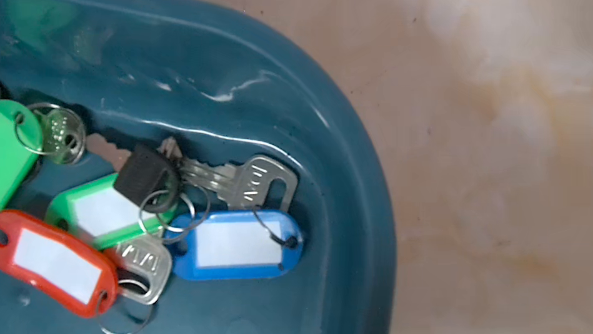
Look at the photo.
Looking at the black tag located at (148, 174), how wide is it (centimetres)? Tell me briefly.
2 cm wide.
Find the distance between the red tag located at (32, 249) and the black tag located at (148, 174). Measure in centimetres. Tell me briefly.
roughly 5 cm
